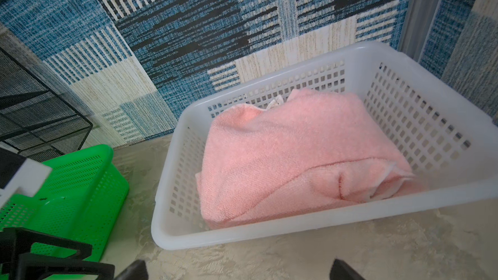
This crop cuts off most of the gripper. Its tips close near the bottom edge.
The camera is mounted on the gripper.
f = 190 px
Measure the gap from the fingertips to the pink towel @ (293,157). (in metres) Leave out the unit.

0.150

